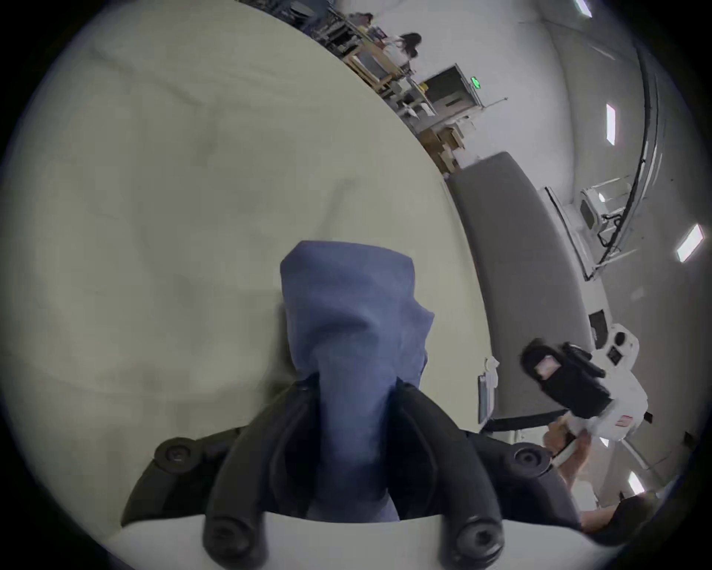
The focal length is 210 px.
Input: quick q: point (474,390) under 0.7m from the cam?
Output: Yes
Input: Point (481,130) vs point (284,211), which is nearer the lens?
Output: Point (284,211)
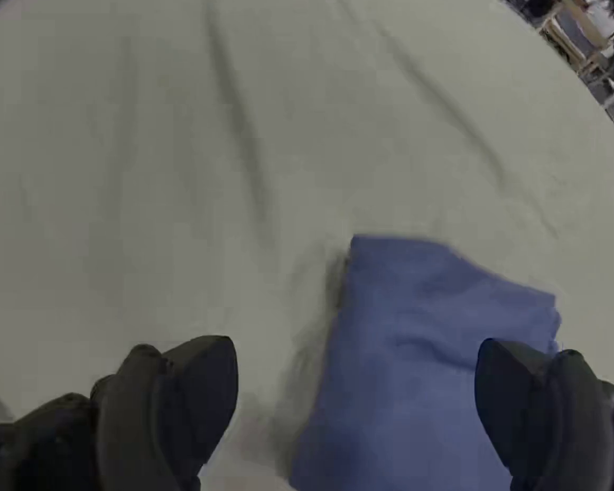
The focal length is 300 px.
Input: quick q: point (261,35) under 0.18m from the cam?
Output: No
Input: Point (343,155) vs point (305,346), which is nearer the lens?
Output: Point (305,346)
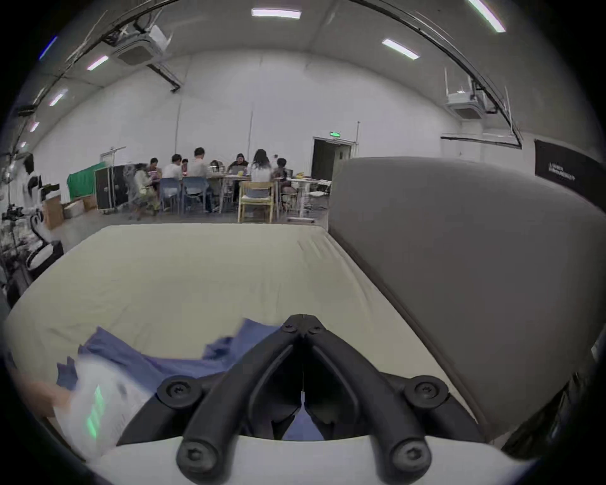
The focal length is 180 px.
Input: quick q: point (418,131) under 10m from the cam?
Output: Yes
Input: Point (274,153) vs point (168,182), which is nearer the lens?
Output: Point (168,182)
